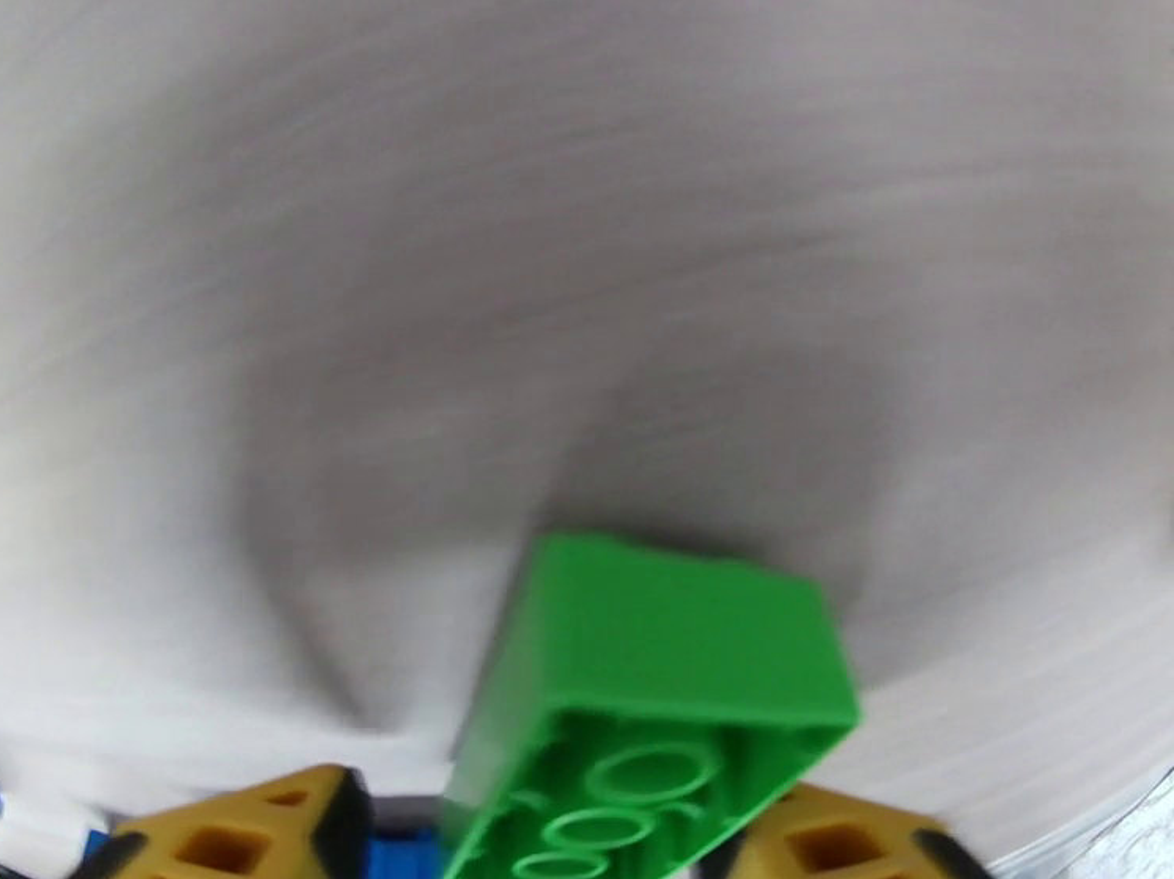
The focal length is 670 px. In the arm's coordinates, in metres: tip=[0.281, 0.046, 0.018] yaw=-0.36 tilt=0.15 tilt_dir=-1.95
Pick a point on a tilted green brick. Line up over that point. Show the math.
Tilted green brick: at (657, 680)
Going straight down, the gripper lands at: (553, 801)
Offset right in the picture ≈ 0.008 m
Offset up in the picture ≈ 0.049 m
Picture right, in the arm's axes = (cos(yaw), sin(yaw)) = (cos(-0.36), sin(-0.36)) = (0.936, -0.352)
Picture up, in the arm's axes = (-sin(yaw), cos(yaw)) = (0.352, 0.936)
Move = offset right · picture right + offset up · picture up = 0.008 · (0.936, -0.352) + 0.049 · (0.352, 0.936) = (0.025, 0.043) m
New position = tip + move = (0.281, 0.046) + (0.025, 0.043) = (0.306, 0.089) m
Distance to move = √(0.025² + 0.043²) = 0.050 m
Already lined up (within 0.02 m)? 0.050 ≥ 0.02, so no
